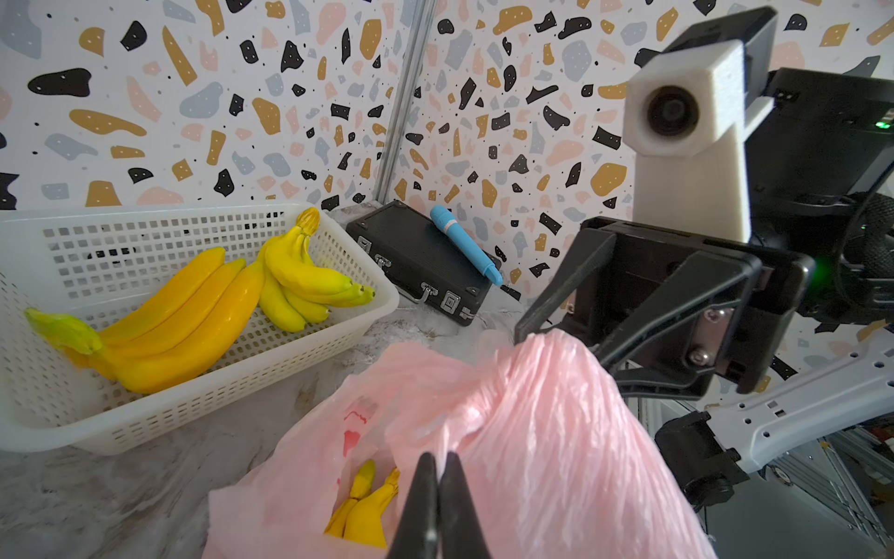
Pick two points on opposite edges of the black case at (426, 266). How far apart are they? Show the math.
Physical size ≈ 29.6 cm
Edges: (372, 212), (475, 315)
Size in pixels = √((475 − 372)² + (315 − 212)²) = 146 px
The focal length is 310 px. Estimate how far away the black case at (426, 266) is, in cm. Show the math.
Depth = focal length × physical size / size in pixels = 310 × 29.6 / 146 = 62.8 cm
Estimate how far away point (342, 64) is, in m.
0.580
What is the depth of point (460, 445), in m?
0.099
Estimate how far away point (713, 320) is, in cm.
13.0
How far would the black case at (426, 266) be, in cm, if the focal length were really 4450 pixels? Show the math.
Depth = focal length × physical size / size in pixels = 4450 × 29.6 / 146 = 902.2 cm
